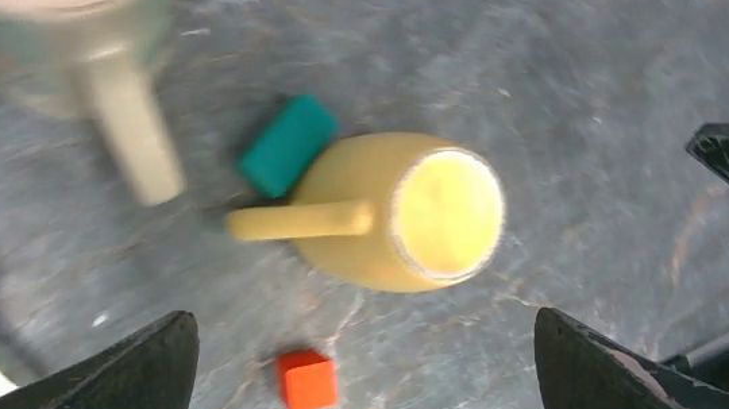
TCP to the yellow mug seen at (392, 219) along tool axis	7.5 cm.
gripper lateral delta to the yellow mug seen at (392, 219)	1.1 cm to the right.
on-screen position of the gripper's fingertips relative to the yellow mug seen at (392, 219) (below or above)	Below.
